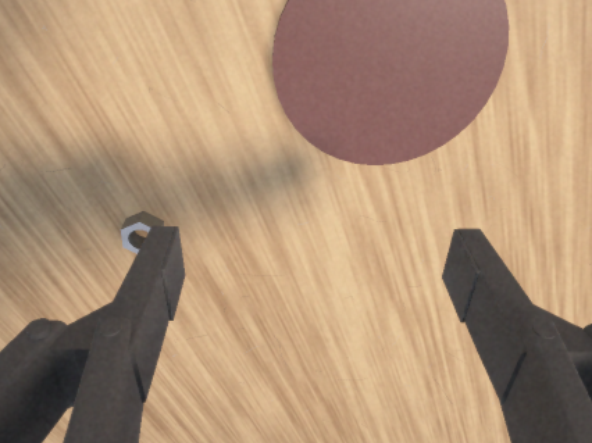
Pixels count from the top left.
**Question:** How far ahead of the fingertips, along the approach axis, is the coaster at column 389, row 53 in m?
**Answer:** Around 0.085 m forward.

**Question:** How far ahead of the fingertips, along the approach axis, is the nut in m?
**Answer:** Around 0.078 m forward.

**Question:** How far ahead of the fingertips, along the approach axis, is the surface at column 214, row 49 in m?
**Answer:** Around 0.088 m forward.

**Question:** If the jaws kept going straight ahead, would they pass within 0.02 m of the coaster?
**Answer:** no

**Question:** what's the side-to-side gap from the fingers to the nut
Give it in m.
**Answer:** 0.083 m left, approximately.

